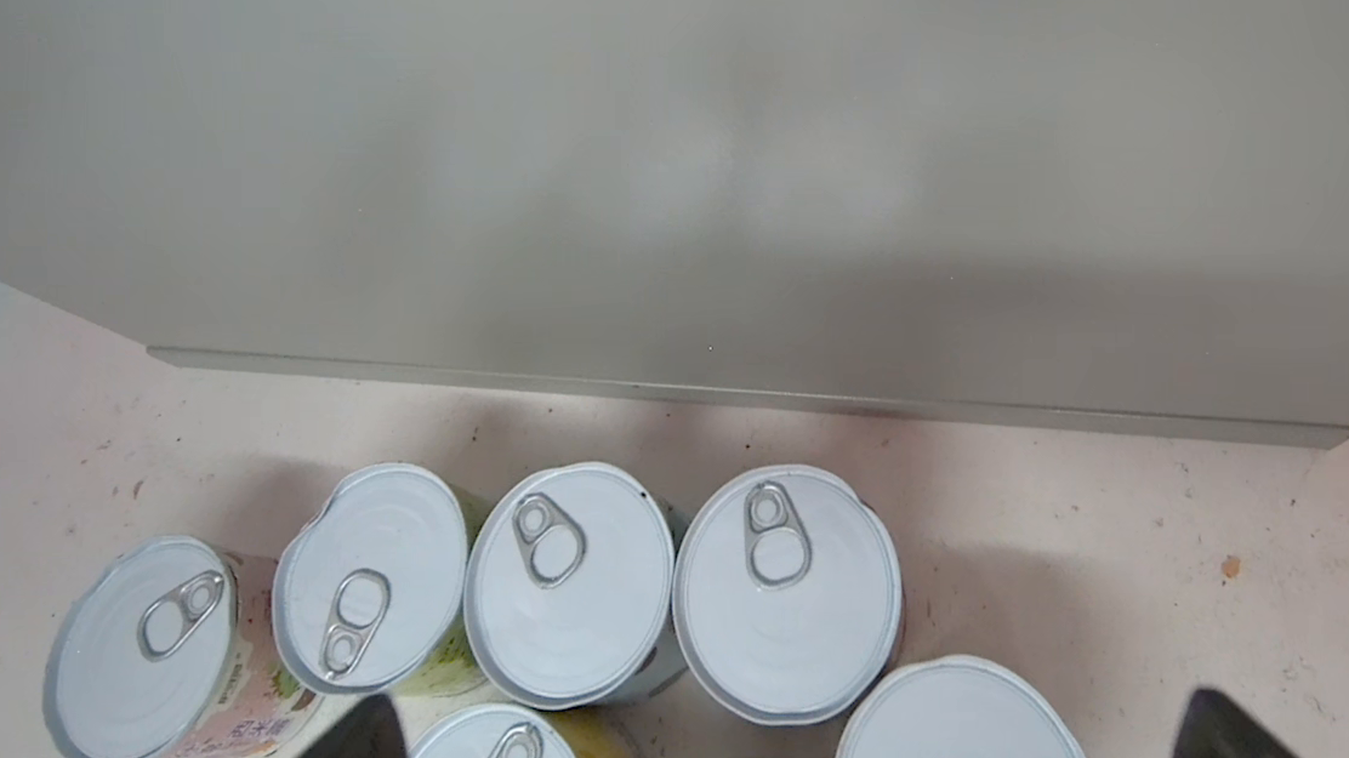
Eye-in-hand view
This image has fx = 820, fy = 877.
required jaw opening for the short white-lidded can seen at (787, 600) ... 7 cm
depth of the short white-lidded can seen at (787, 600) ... 26 cm
